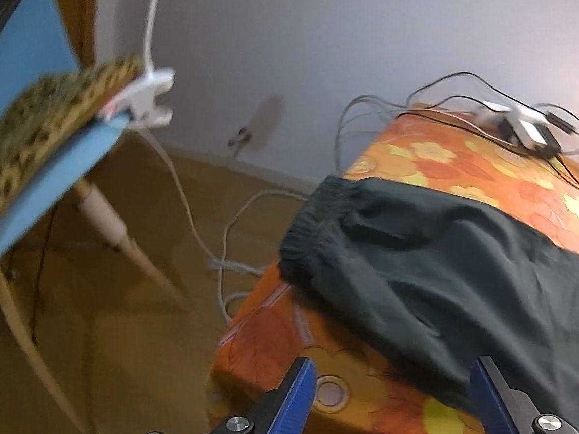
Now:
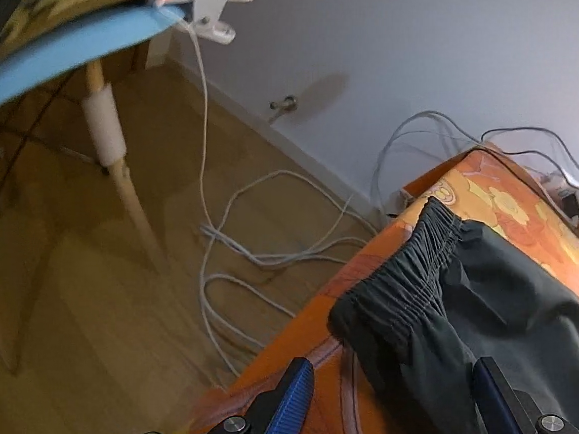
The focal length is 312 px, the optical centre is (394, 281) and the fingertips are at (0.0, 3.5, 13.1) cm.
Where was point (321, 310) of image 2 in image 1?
[273, 270]
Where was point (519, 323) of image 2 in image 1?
[417, 235]
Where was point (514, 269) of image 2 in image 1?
[391, 201]
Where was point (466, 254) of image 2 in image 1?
[357, 202]
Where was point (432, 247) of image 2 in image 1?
[325, 207]
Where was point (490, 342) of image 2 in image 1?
[400, 255]
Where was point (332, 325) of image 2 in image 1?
[282, 276]
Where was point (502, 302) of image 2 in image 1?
[396, 225]
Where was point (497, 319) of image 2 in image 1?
[396, 238]
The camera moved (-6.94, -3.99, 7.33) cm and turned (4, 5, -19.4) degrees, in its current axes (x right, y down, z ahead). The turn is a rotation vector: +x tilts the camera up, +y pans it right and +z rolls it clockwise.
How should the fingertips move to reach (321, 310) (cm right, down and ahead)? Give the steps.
Match in image 1: (273, 270)
Lens distortion: too large to triangulate
Estimated depth: about 14.5 cm
Right of the camera = (x - centre x) * depth / focal length = (321 - 394) * 14.5 / 312 = -3.4 cm
Down from the camera = (y - centre y) * depth / focal length = (310 - 281) * 14.5 / 312 = 1.3 cm
From the fingertips = (right, down, depth) - fingertips = (-3.4, 1.3, 14.5) - (0.0, 3.5, 13.1) = (-3.4, -2.2, 1.4) cm
Between the fingers? no
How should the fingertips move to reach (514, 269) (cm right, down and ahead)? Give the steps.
Match in image 1: (391, 201)
Lens distortion: small
With the camera's turn undone = (391, 201) rotated by (-4, -5, 19.4) degrees = (387, 222)
Disparity in x = 387 - 514 = -127 px
Pixels from centre = 387 - 394 = -7 px
Depth = (focal length * move right - pixels from centre * move ahead) / disparity = (312 * (-6.94) - (-7) * 7.33) / (-127) = (-2165.28 - (-51.31)) / (-127) = -2113.97 / (-127) = 16.6 cm
Right of the camera: about 6.8 cm
Down from the camera: about -0.7 cm
From the fingertips = (right, down, depth) - fingertips = (6.8, -0.7, 16.6) - (0.0, 3.5, 13.1) = (6.8, -4.2, 3.5) cm
Between the fingers? no
